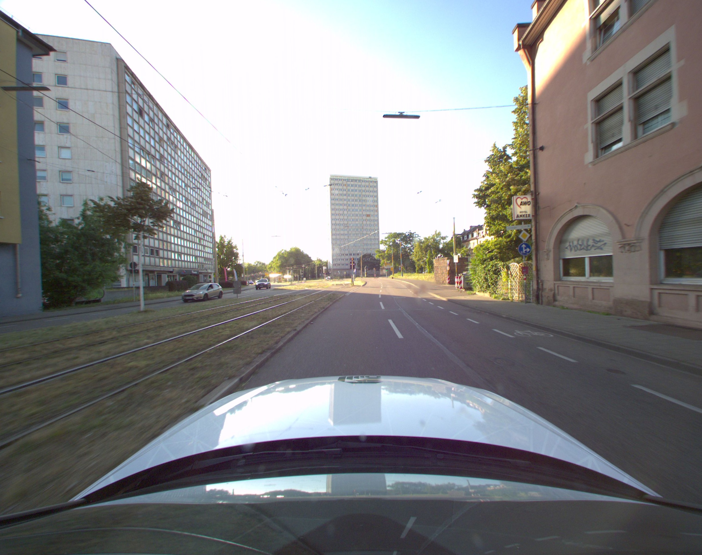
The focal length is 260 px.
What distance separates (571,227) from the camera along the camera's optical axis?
10.5 m

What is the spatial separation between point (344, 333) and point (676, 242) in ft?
30.4

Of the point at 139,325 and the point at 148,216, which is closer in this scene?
the point at 139,325

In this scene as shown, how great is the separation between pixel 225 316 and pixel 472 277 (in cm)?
1616

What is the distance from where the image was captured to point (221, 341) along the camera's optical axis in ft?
19.7

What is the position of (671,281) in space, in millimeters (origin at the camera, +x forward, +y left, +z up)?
(7192, -8652, -150)

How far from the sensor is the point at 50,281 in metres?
17.1

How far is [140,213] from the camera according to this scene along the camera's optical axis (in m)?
11.5

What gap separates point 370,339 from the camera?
6713 millimetres

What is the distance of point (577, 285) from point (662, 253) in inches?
109

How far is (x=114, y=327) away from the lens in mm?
8736

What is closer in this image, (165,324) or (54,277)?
(165,324)

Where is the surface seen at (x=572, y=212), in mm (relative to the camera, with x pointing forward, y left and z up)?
(10120, -8330, 2430)

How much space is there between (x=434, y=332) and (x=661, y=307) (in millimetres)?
6299

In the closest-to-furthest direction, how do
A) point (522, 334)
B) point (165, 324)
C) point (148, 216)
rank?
point (522, 334), point (165, 324), point (148, 216)

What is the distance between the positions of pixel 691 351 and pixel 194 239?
69.1 meters

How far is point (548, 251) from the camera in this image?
11.4 m

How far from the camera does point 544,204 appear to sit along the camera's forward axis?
1162 centimetres

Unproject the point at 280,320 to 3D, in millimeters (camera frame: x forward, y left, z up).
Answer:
(8624, 2483, -1450)

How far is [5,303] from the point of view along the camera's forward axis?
13.6m

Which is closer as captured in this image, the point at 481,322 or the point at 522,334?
the point at 522,334

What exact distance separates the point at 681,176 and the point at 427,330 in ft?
24.3

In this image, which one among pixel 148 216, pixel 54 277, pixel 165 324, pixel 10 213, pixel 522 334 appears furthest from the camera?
pixel 54 277
